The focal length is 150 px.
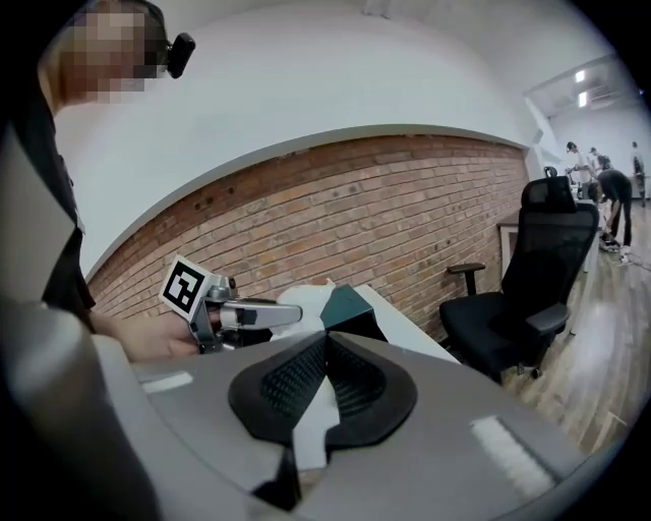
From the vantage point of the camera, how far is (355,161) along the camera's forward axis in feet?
2.156

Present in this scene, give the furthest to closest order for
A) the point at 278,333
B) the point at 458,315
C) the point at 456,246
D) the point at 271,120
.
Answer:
the point at 456,246, the point at 458,315, the point at 271,120, the point at 278,333

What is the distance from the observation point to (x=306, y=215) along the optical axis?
665 mm

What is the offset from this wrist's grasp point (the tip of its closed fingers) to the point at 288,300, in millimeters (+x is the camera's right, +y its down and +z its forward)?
(-50, 8, 105)

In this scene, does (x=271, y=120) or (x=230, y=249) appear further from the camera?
(x=230, y=249)

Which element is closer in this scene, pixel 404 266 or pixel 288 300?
pixel 288 300

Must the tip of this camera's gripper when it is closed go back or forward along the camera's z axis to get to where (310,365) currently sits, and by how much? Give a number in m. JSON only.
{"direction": "back", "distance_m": 0.021}

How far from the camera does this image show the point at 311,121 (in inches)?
19.07

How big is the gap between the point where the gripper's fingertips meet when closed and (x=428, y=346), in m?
0.321

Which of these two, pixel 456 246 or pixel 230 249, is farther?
pixel 456 246

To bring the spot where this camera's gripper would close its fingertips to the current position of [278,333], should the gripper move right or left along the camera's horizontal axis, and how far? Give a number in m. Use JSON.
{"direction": "left", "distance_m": 0.064}

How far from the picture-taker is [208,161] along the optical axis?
453 mm

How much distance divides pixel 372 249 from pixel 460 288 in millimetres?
725

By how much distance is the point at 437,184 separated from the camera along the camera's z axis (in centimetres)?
72.5

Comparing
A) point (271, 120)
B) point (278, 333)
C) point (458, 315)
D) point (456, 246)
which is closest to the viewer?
point (278, 333)

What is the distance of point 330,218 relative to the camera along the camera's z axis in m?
0.680

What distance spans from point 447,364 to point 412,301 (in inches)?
34.33

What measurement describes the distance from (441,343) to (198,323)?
1341 mm

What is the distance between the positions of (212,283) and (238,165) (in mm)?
580

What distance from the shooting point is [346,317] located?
1.309 ft

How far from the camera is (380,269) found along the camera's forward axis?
0.740m

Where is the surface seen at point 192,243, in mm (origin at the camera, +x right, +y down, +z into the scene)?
(-665, -70, 612)

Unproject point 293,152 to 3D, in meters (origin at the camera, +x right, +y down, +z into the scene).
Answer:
(-0.159, -0.486, 0.617)

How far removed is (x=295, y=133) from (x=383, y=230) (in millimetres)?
570

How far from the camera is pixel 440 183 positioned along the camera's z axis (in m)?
0.727

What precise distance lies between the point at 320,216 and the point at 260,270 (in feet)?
1.206

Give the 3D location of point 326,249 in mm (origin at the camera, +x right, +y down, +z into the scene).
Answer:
(-9, -37, 695)
